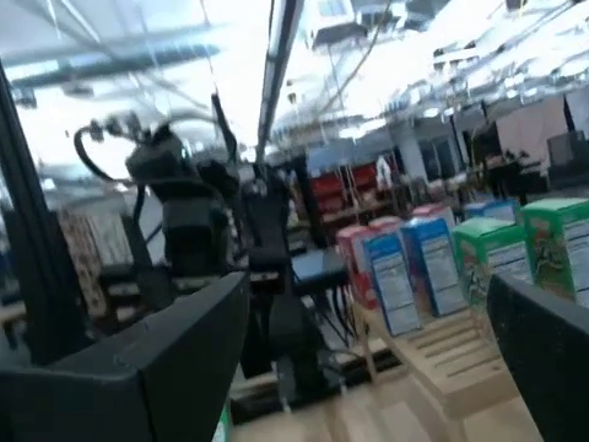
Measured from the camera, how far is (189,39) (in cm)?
421.0

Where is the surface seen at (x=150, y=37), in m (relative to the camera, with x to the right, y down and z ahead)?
(-1.442, -1.855, 4.147)

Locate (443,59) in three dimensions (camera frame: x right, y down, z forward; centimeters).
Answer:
(175.1, -189.3, 447.2)

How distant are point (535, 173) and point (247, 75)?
3.481 m

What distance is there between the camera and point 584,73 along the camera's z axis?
4.316 meters

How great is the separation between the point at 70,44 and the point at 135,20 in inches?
25.20

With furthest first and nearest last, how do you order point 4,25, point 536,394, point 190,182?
1. point 4,25
2. point 190,182
3. point 536,394

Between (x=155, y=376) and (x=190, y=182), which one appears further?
(x=190, y=182)

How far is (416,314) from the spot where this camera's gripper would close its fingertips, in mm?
410

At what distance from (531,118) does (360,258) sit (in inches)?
188.34

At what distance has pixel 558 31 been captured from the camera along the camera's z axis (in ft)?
14.007

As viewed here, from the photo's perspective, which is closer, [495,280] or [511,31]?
[495,280]

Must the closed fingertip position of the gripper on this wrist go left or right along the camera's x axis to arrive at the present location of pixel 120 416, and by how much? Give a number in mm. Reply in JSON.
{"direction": "left", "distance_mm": 45}

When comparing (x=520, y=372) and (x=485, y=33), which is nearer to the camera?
(x=520, y=372)

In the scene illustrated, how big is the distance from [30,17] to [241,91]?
6.290ft

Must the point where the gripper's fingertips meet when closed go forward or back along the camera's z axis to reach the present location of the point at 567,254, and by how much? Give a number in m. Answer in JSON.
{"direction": "forward", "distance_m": 0.246}

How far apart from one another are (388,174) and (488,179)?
1.219 metres

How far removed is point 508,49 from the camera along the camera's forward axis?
4383 mm

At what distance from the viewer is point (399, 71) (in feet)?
14.868

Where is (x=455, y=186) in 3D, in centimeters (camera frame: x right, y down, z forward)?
(191.4, -41.4, 450.7)

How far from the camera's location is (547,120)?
433.9 cm

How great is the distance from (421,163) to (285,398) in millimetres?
4215

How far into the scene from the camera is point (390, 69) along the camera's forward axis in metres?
4.532

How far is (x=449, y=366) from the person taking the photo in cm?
37.5

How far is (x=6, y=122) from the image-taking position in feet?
2.034

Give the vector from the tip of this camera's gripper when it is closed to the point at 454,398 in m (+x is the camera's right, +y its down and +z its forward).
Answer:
(0.119, 0.136, 0.224)

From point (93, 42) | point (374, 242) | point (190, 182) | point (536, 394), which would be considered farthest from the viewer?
point (93, 42)
